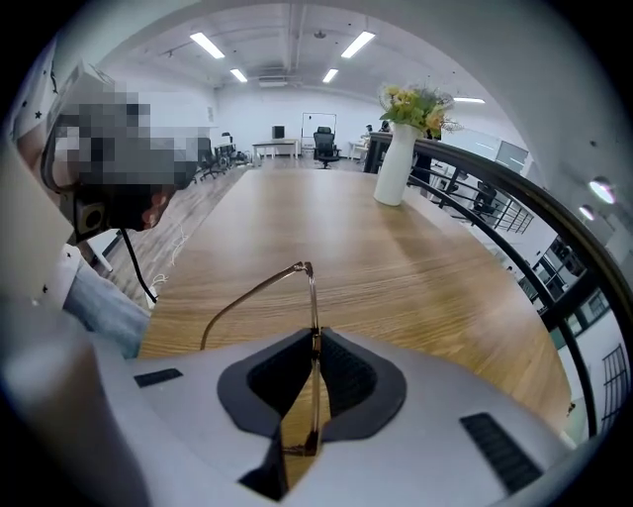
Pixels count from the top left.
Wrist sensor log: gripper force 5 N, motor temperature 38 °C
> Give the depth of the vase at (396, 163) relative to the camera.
35.9 cm
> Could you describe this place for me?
This is a bright, white-walled room that looks like an office, seen through a wide round lens. A long table stretches away from the camera with flowers on it and a thin wire-like item near the gripper, while desks and office chairs sit in the background. A person is partly visible on the left, and a dark railing curves along the right.
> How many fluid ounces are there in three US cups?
Three US cups hold 24 US fluid ounces.
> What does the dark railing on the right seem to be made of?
It looks like it's made of black-painted metal.
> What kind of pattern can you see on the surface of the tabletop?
The tabletop has a streaky wood-grain pattern.
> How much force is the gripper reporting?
The gripper is reporting a force of 5 N.
